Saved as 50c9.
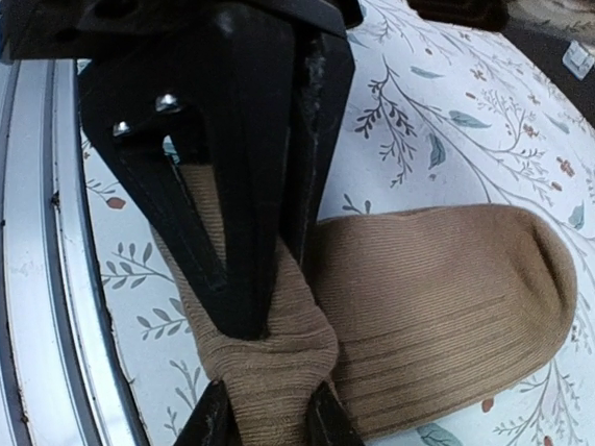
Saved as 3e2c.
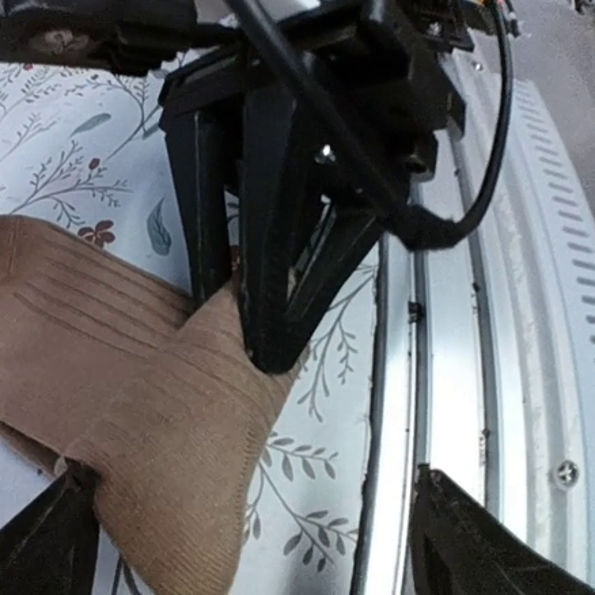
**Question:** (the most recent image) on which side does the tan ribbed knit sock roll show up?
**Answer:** left

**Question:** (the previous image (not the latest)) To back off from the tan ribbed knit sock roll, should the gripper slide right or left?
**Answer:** left

